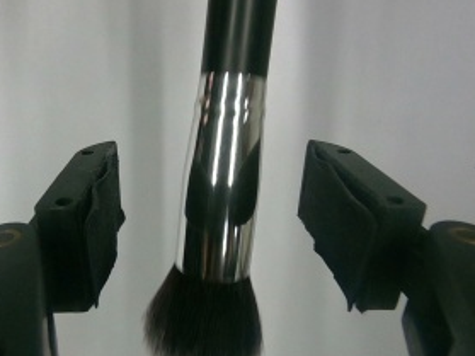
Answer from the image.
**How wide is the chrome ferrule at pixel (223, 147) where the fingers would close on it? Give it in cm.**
2.0cm.

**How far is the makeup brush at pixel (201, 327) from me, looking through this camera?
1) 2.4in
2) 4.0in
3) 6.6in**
2

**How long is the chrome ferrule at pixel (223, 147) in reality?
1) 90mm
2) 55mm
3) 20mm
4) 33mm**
2

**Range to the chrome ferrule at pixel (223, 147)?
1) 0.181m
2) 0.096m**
2

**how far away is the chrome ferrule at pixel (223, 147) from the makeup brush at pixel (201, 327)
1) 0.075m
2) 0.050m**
2

